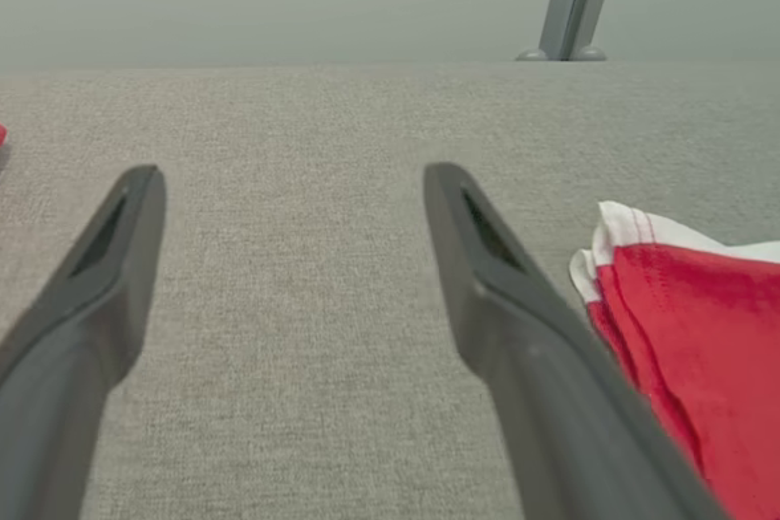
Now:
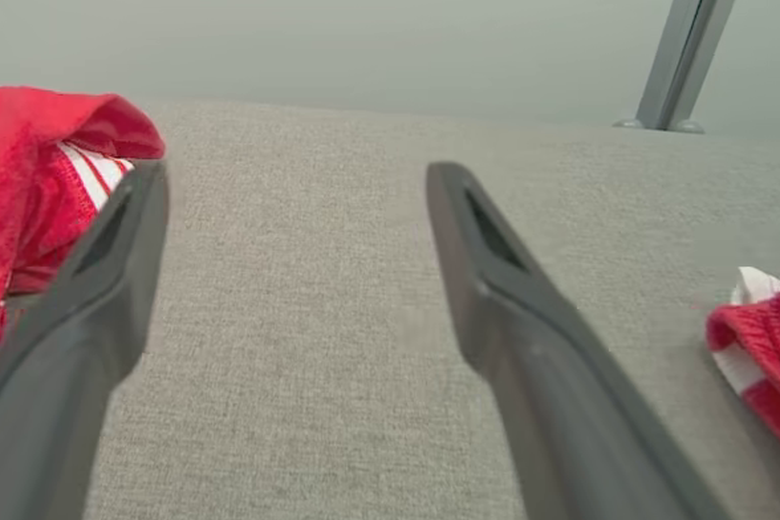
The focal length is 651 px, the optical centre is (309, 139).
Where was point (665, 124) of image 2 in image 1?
[567, 52]
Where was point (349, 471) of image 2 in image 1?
[208, 510]
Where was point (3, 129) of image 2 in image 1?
out of view
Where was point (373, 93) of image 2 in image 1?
[270, 45]
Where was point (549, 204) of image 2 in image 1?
[441, 156]
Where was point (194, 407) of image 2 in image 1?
hidden
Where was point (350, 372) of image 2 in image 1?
[213, 383]
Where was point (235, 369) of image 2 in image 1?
hidden
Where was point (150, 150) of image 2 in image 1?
out of view
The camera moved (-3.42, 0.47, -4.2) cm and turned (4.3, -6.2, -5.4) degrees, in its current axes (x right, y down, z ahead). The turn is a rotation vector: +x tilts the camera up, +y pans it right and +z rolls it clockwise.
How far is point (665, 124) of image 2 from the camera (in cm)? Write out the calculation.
Same point in image 1: (567, 52)
Lens distortion: small
Corrected for the turn = (567, 52) rotated by (-4.3, 6.2, 5.4) degrees = (656, 127)
Parallax in x = 656 - 665 = -9 px, too small to triangulate
Depth ~ 78.9 cm
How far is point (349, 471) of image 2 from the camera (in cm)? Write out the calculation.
Same point in image 1: (208, 510)
Lens distortion: small
Corrected for the turn = (208, 510) rotated by (-4.3, 6.2, 5.4) degrees = (238, 563)
Parallax in x = 238 - 349 = -111 px
Pixels from centre = 238 - 309 = -71 px
Depth = (focal length * move right - pixels from centre * move ahead) / parallax = (651 * (-3.42) - (-71) * (-4.2)) / (-111) = (-2226.42 - 298.2) / (-111) = -2524.62 / (-111) = 22.7 cm
